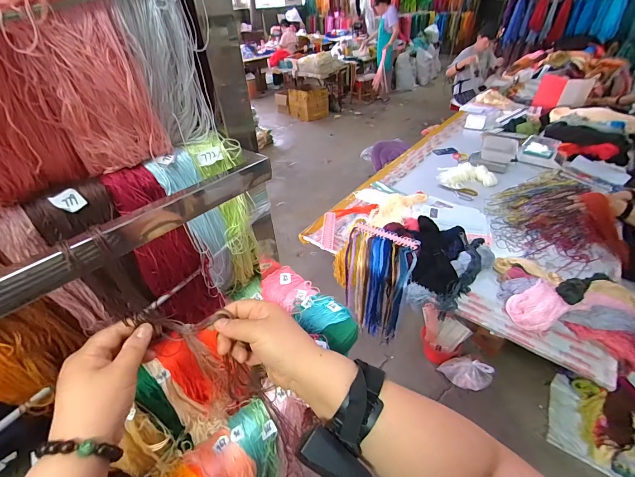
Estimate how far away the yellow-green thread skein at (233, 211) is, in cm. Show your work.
Opposite edges: (204, 134), (253, 276)
Physical size ≈ 23.6 cm
Apparent size = √((253 - 204)² + (276 - 134)²) = 150 px
Focal length ≈ 300 px
Depth = focal length × physical size / apparent size = 300 × 23.6 / 150 = 47.2 cm
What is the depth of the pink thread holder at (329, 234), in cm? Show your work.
Opposite edges: (330, 211), (327, 250)
Physical size ≈ 19.5 cm
Apparent size = √((330 - 327)² + (250 - 211)²) = 39 px
Depth = focal length × physical size / apparent size = 300 × 19.5 / 39 = 150.0 cm
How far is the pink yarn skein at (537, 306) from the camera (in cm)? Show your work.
Opposite edges: (513, 322), (555, 287)
Physical size ≈ 18.4 cm
Apparent size = √((555 - 513)² + (322 - 287)²) = 55 px
Depth = focal length × physical size / apparent size = 300 × 18.4 / 55 = 100.4 cm
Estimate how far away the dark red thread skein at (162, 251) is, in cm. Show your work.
Opposite edges: (121, 169), (199, 321)
Physical size ≈ 23.1 cm
Apparent size = √((199 - 121)² + (321 - 169)²) = 171 px
Depth = focal length × physical size / apparent size = 300 × 23.1 / 171 = 40.5 cm
